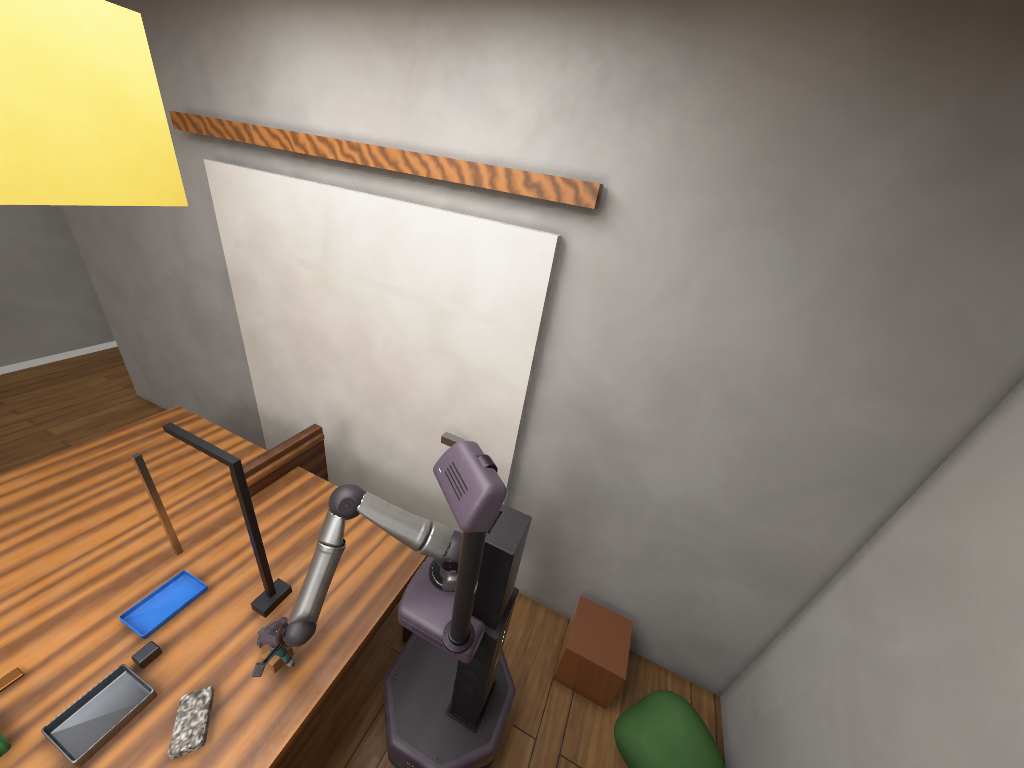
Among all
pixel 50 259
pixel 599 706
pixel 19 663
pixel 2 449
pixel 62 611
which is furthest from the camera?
pixel 50 259

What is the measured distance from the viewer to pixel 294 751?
1.447m

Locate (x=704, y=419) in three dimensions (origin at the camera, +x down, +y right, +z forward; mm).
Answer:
(128, 696, 1320)

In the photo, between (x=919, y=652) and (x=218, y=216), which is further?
(x=218, y=216)

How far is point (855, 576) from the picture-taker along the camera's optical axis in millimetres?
1269

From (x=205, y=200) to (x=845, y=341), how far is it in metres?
2.796

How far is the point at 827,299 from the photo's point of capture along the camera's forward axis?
1047 millimetres

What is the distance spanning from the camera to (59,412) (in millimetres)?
2817

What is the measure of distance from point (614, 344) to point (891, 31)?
954mm

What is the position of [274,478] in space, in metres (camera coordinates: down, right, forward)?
(0.434, -1.090, 1.674)

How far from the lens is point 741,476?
1.350 metres

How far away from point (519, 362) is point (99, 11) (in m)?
1.218

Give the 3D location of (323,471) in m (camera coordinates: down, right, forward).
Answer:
(0.471, -1.015, 1.965)

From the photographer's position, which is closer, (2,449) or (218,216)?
(218,216)

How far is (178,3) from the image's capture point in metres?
1.484

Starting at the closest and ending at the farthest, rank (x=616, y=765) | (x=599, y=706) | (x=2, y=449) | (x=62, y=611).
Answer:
1. (x=62, y=611)
2. (x=616, y=765)
3. (x=599, y=706)
4. (x=2, y=449)

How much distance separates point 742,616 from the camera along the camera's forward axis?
5.237 feet

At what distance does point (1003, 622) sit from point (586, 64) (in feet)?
5.647

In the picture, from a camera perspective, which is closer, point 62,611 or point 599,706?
point 62,611

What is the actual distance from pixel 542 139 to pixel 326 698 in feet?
6.023

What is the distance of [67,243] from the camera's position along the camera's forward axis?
10.814 feet

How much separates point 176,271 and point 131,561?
174.5cm

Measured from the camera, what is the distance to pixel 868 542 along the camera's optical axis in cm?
126.4
